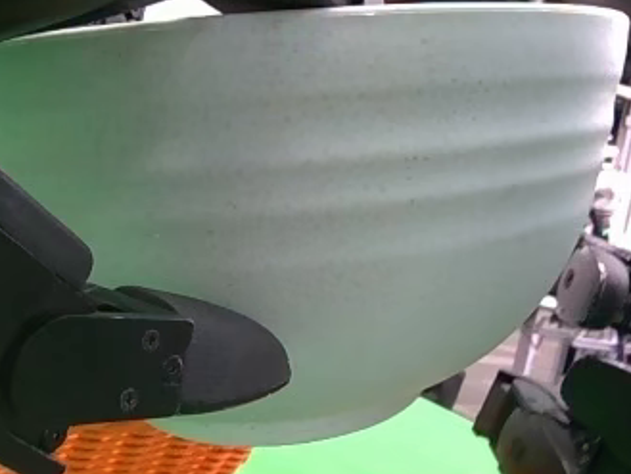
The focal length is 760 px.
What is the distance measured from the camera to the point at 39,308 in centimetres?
7.8

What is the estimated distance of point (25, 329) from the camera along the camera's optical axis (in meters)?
0.08

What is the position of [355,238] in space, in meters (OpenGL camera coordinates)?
(0.006, 0.000, -0.111)

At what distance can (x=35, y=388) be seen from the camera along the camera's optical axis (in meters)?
0.08

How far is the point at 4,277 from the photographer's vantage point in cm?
7.4

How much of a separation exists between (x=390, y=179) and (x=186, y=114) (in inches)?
1.20

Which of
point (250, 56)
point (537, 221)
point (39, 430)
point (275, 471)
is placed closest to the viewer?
point (39, 430)

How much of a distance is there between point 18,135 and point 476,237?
2.84 inches

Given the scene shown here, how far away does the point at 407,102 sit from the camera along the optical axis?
106mm

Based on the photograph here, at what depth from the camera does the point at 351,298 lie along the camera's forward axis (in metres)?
0.12

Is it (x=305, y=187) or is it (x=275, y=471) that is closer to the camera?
(x=305, y=187)

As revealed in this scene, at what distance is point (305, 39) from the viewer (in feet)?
0.33

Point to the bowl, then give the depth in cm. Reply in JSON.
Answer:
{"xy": [382, 213], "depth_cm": 11.1}

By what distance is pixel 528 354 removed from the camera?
11.837 feet

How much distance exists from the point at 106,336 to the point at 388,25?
0.181 feet

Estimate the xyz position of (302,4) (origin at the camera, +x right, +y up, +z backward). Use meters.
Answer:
(-0.002, 0.034, -0.106)

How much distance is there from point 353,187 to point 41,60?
4.7cm

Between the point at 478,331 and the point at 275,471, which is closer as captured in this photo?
the point at 478,331
